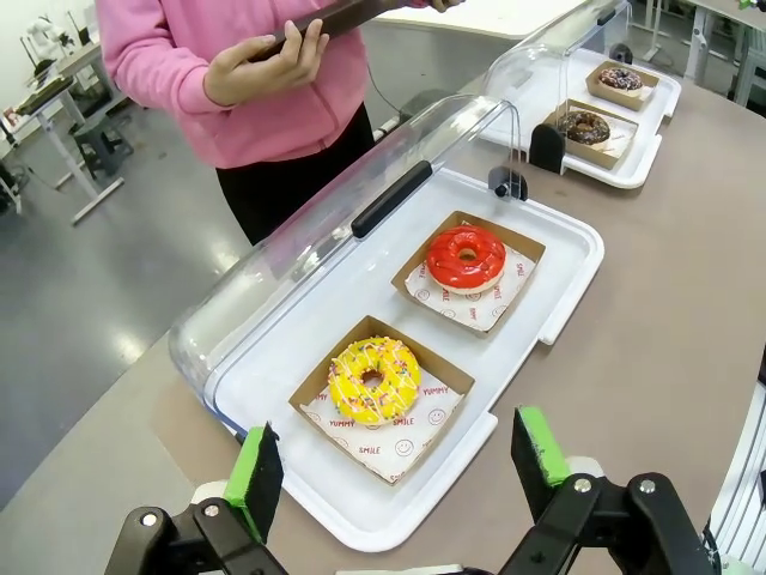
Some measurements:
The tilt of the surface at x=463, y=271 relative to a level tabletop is 18 deg.
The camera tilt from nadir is 39 deg.
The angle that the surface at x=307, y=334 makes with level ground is 2 deg.
